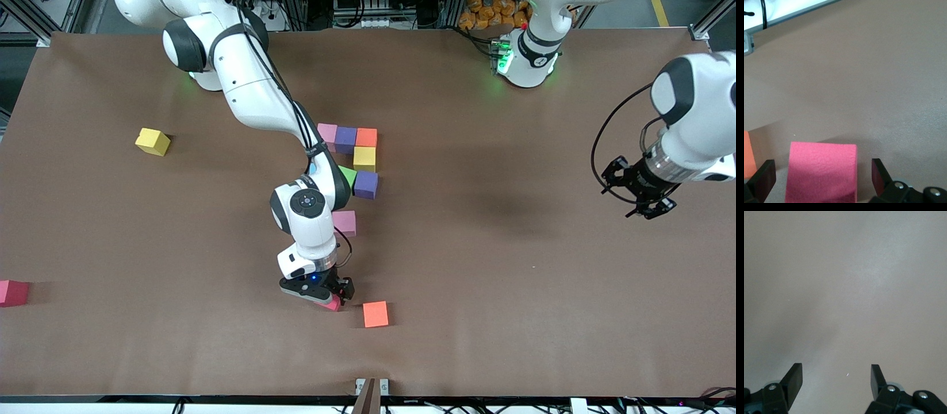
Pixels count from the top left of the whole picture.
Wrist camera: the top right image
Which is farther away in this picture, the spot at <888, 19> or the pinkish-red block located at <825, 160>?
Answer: The spot at <888, 19>
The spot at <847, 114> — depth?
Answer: 21.2 cm
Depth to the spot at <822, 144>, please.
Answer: 14.5 cm
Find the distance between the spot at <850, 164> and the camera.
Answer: 13.9 cm
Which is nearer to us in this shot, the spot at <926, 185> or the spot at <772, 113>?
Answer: The spot at <926, 185>
